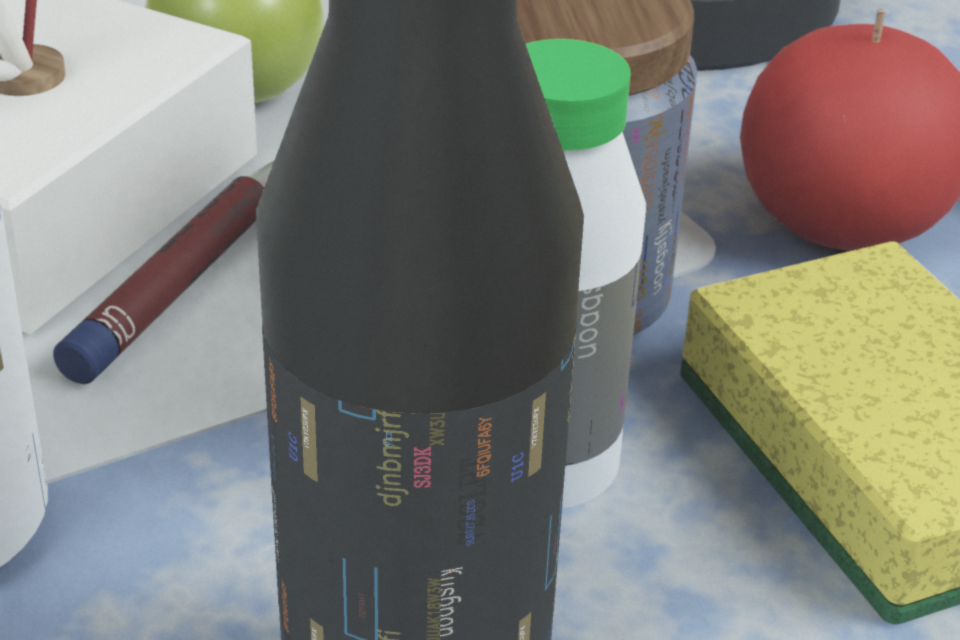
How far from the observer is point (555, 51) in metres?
0.404

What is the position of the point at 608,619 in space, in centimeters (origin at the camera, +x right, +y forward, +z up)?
(3.2, 42.0, -7.4)

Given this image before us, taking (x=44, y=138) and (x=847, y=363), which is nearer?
(x=847, y=363)

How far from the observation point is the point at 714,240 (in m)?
0.556

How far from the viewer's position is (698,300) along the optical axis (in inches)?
18.81

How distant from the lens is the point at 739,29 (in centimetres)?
63.7

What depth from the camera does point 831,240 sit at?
0.534m

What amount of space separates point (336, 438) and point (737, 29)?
0.372 m

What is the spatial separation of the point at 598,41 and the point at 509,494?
16.6 centimetres

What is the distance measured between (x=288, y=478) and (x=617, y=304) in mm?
120

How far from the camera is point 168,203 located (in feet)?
1.789

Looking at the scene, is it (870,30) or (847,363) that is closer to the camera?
(847,363)

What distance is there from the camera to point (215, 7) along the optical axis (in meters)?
0.576

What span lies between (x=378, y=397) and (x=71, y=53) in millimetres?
286

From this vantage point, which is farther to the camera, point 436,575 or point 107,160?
point 107,160

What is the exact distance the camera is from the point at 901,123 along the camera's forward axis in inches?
20.01

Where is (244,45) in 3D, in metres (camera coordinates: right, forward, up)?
(-0.077, 0.557, 0.090)
